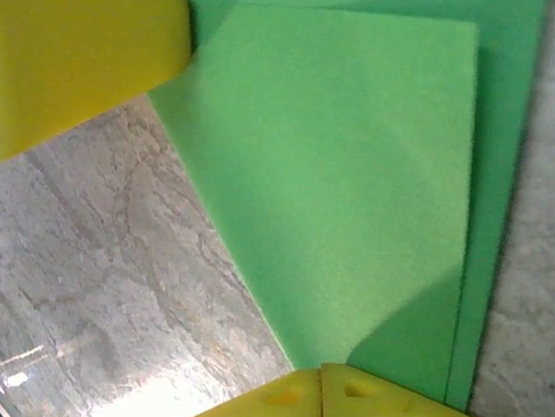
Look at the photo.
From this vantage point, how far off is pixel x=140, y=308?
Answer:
14.0 cm
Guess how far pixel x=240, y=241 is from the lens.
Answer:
10.3 cm
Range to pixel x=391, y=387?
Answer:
8.1 cm
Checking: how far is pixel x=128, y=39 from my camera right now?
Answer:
8.7 cm
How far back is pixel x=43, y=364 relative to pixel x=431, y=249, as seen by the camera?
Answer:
13.3 cm
